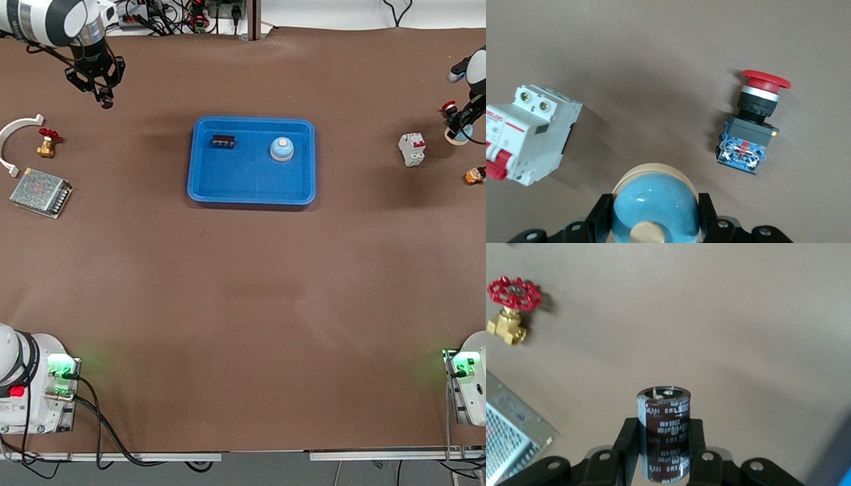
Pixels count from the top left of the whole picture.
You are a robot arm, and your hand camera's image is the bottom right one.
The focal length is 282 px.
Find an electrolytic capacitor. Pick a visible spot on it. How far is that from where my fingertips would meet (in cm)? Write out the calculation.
Where the fingertips would meet: pixel (662, 444), depth ≈ 16.4 cm
Electrolytic capacitor: pixel (664, 431), depth ≈ 14.5 cm
Ahead = object depth - fingertip depth = 14.5 - 16.4 = -1.9 cm
Right of the fingertips ≈ 0.2 cm
Down from the fingertips ≈ -1.4 cm
Distance = sqrt(ahead^2 + right^2 + down^2) = sqrt((-1.9)^2 + 0.2^2 + (-1.4)^2) = 2.4 cm
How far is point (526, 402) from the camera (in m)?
0.360
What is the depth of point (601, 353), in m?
0.336
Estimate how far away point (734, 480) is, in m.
0.110
